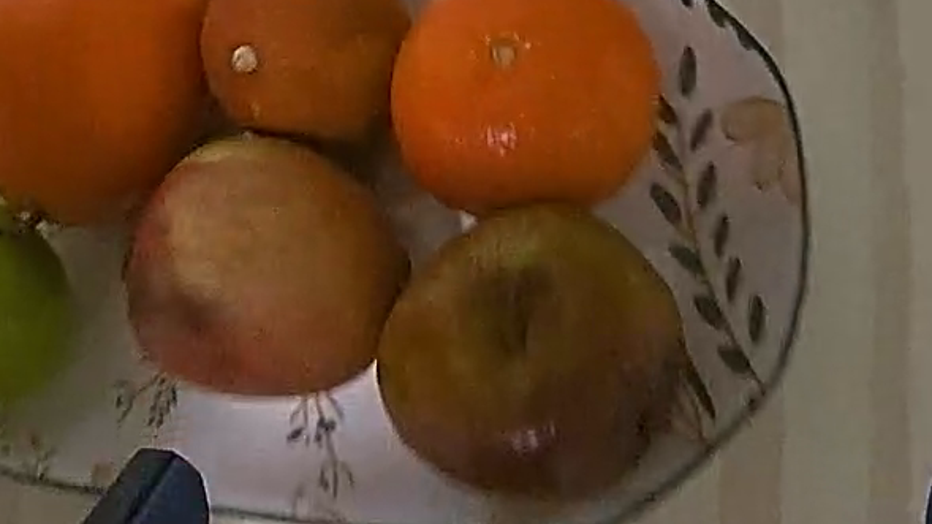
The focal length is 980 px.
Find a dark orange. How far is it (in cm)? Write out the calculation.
Position in the image: (521, 72)
Opposite edges: (392, 97), (657, 75)
Size in the image = sqrt((657 - 392)**2 + (97 - 75)**2) = 266 px
Actual size ~ 6.2 cm
Depth = focal length * actual size / size in the image = 980 * 6.2 / 266 = 22.8 cm
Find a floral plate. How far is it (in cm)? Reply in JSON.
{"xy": [714, 208], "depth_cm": 24.9}
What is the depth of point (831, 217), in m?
0.257
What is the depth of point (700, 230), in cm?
25.0
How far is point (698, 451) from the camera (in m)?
0.219
